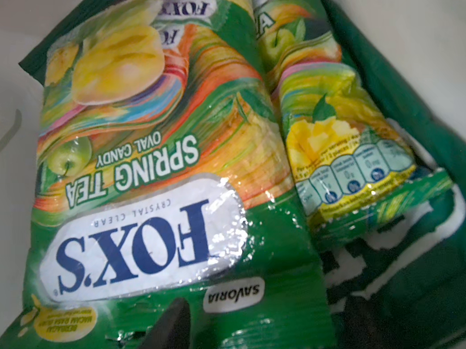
Question: What would it take, sideways and vertically, for the arm to point at the green packet seen at (360, 179)?
A. left: 4 centimetres / up: 3 centimetres
B. right: 4 centimetres / up: 3 centimetres
C. left: 4 centimetres / down: 3 centimetres
D. right: 4 centimetres / down: 3 centimetres
Answer: B.

Question: Should the hand be moved left or right to match up with the larger packet seen at (167, 214)?
A. left
B. right
Answer: A.

Question: how far do the fingers have to go forward to get to the larger packet seen at (167, 214)
A. 3 centimetres
B. 1 centimetre
C. 7 centimetres
D. 2 centimetres
Answer: A.

Question: Along the gripper's forward direction, how far do the fingertips have left to the green packet seen at (360, 179)? Report lengths in cm. Roughly is fine.
Answer: 3 centimetres

